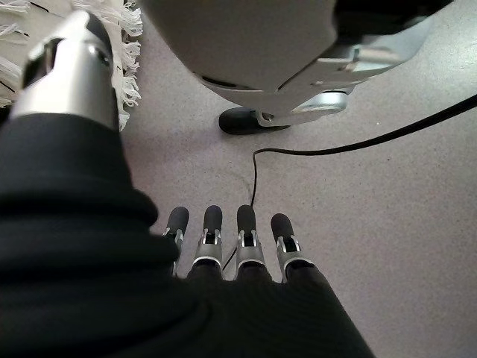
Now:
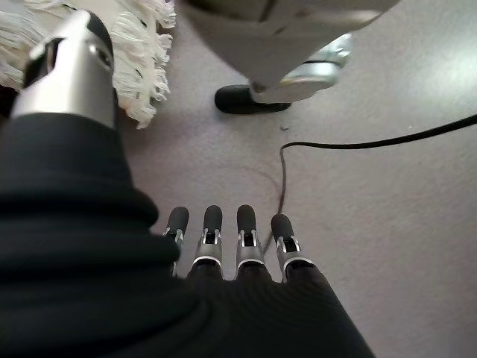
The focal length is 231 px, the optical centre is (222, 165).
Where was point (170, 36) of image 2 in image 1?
[138, 44]
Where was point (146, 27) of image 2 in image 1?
hidden
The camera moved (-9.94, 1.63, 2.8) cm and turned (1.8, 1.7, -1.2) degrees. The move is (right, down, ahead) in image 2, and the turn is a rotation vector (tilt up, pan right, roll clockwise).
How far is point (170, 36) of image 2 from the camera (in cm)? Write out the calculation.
In image 1: (138, 44)
Lens distortion: small
Corrected for the turn = (138, 44) rotated by (-1.8, -1.7, 1.2) degrees = (134, 50)
Parallax in x = 134 - 170 = -36 px
Pixels from centre = 134 - 222 = -88 px
Depth = (focal length * move right - pixels from centre * move ahead) / parallax = (231 * (-9.94) - (-88) * 2.8) / (-36) = (-2296.14 - (-246.4)) / (-36) = -2049.74 / (-36) = 56.9 cm
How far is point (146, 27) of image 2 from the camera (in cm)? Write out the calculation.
In image 1: hidden, so can't triangulate
Depth ≈ 43.8 cm
